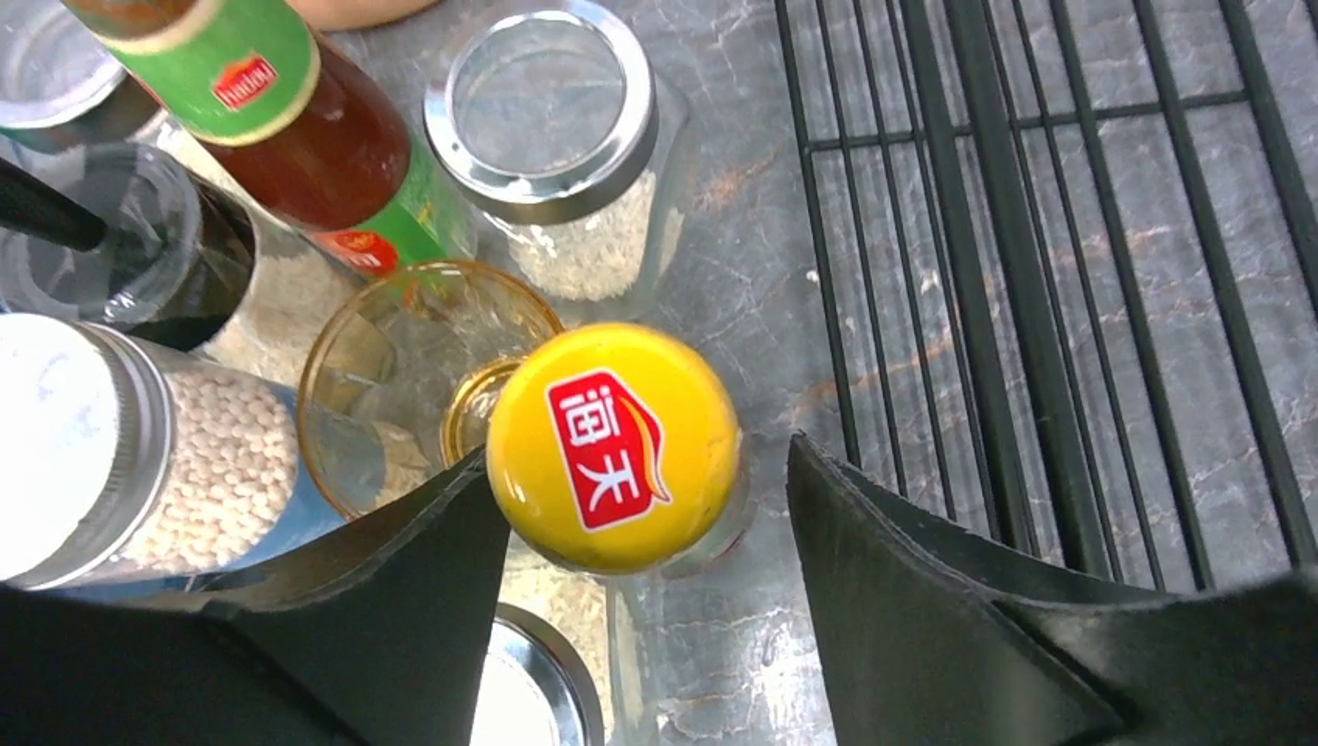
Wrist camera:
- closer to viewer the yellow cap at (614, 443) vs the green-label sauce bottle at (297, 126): The yellow cap
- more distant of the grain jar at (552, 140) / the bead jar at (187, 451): The grain jar
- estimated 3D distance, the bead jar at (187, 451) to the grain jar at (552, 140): 5 in
